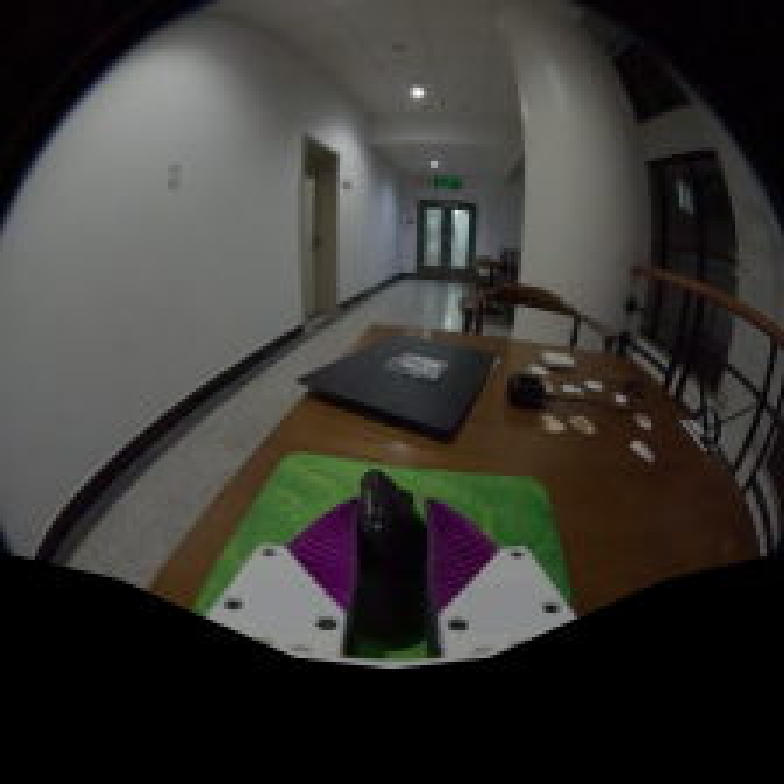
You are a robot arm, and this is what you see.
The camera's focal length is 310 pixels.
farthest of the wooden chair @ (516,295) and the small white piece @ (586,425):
wooden chair
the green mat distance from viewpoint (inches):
10
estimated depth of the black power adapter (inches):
15
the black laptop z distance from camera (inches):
17
